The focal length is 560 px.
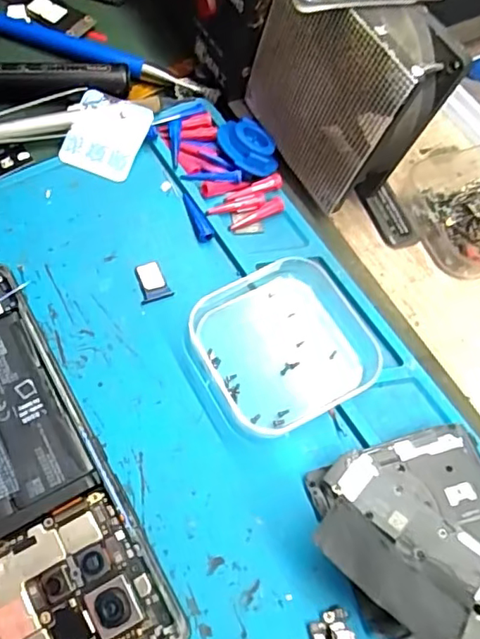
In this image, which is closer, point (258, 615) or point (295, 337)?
point (258, 615)

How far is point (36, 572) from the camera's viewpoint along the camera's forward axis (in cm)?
18.5

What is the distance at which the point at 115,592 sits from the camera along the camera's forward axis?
185mm

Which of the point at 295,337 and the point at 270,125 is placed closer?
the point at 295,337

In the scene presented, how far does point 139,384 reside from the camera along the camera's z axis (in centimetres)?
22.7

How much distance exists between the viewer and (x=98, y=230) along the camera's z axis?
0.827 feet

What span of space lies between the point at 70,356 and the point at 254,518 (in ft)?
0.32

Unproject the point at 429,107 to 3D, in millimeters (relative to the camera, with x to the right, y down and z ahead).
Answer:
(69, -80, 228)

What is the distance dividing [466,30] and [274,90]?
13.8 centimetres

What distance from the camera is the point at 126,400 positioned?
223mm

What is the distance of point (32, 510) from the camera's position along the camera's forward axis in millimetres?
192

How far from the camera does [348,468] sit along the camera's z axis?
0.718ft

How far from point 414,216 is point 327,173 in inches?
2.14

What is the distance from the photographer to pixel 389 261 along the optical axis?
0.28 metres

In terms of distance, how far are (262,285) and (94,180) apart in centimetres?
9.7

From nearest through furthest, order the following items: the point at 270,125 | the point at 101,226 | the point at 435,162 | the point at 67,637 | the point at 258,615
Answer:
the point at 67,637 < the point at 258,615 < the point at 101,226 < the point at 270,125 < the point at 435,162

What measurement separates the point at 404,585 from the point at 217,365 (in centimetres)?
10.0

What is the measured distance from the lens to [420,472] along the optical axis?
22.7cm

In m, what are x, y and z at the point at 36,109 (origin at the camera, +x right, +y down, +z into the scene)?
(-0.101, -0.105, 0.263)

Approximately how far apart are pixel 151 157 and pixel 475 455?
0.19 metres

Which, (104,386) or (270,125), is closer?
(104,386)

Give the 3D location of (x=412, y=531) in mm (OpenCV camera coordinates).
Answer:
(59, 75, 214)

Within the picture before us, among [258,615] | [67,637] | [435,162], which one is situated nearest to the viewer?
[67,637]
